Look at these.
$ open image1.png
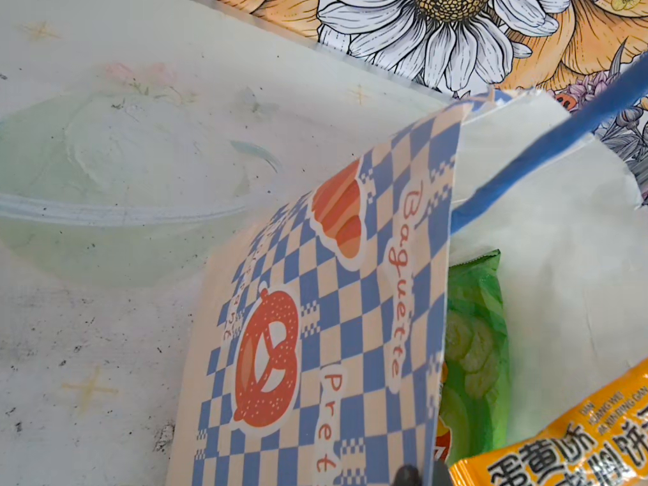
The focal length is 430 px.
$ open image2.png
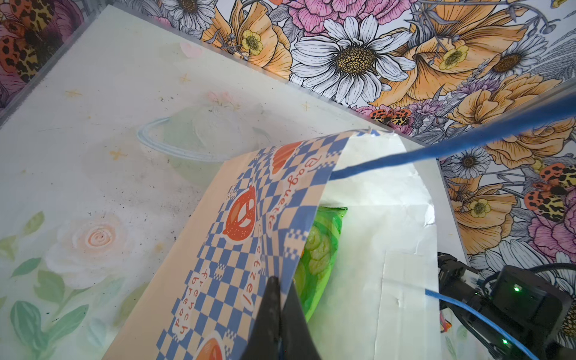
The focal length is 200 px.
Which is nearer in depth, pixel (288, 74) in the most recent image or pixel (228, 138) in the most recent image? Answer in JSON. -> {"answer": "pixel (228, 138) in the most recent image"}
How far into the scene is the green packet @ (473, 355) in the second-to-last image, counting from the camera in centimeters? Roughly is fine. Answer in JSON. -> {"answer_cm": 30}
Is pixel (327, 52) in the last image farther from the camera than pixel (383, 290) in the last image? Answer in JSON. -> {"answer": true}
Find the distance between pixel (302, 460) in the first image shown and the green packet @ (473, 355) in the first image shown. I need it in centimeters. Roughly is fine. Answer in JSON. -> {"answer_cm": 20}
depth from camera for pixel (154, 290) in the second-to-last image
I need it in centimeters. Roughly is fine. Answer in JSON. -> {"answer_cm": 39}
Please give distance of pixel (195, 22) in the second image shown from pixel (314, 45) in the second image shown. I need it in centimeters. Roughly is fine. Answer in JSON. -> {"answer_cm": 32}
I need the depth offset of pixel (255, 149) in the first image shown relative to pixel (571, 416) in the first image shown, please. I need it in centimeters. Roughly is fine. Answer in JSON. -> {"answer_cm": 36}
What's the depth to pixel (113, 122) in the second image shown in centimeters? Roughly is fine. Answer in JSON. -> {"answer_cm": 37}
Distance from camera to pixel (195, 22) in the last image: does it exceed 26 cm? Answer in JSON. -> {"answer": true}
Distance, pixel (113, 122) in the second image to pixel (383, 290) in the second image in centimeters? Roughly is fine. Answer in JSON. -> {"answer_cm": 50}
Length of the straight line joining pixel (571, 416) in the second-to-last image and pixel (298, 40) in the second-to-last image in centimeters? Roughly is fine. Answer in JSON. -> {"answer_cm": 59}
